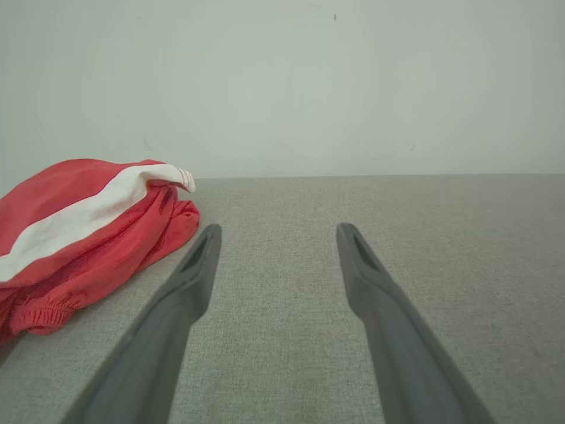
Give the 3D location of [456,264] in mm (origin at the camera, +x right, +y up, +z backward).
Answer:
(165, -50, -270)

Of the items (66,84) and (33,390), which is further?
(66,84)

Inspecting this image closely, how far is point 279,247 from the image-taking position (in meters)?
0.300

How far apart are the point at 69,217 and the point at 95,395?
0.265 metres

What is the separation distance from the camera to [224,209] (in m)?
0.375

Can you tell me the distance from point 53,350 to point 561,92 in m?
0.904

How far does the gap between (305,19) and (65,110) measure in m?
0.530

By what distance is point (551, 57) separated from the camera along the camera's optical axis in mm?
547

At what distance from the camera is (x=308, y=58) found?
0.555 metres

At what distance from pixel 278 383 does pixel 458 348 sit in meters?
0.132

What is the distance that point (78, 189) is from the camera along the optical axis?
0.894 feet

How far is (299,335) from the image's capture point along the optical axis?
0.215 meters

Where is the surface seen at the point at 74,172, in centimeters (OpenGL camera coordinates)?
(-21.4, 4.0, -28.4)

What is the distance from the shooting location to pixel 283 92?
0.582m

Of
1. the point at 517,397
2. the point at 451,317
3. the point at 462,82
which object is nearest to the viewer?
the point at 517,397

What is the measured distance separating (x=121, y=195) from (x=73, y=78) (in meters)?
0.473

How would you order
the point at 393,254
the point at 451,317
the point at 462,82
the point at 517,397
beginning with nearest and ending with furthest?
the point at 517,397 → the point at 451,317 → the point at 393,254 → the point at 462,82

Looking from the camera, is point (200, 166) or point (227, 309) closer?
point (227, 309)

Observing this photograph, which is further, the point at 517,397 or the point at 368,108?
the point at 368,108

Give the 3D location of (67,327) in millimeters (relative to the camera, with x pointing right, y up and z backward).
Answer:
(-183, -98, -227)

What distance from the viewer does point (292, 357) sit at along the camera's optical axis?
7.93 inches

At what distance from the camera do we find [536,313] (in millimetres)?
224

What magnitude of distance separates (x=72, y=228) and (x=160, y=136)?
415 millimetres
